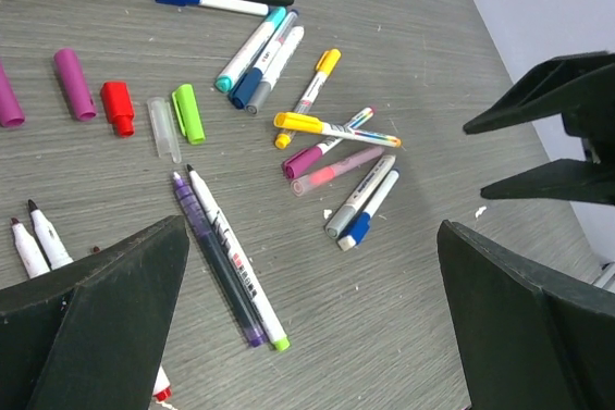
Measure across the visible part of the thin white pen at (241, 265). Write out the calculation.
Physical size: about 13.2 cm
Edge pixels: (191, 166), (284, 349)
Size in the image = sqrt((284 - 191)^2 + (349 - 166)^2) = 205 px
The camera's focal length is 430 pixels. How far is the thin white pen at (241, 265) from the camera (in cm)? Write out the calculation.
Depth = focal length * physical size / size in the image = 430 * 13.2 / 205 = 27.7 cm
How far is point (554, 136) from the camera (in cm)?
71.0
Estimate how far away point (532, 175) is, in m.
0.31
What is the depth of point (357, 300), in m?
0.33
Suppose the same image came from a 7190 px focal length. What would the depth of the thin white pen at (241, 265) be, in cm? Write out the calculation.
Depth = focal length * physical size / size in the image = 7190 * 13.2 / 205 = 463.0 cm
